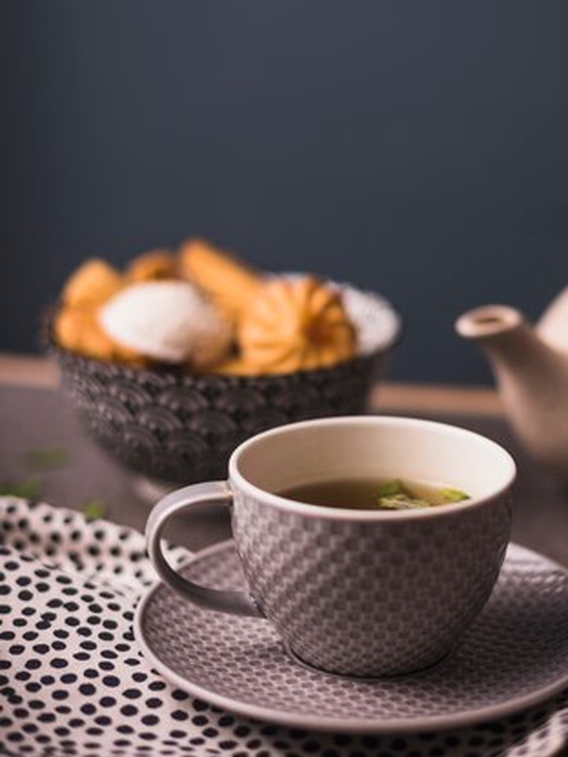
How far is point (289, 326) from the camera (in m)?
0.88
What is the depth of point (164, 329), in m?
0.88
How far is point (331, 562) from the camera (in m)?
0.56
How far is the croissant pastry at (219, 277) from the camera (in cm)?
101.5
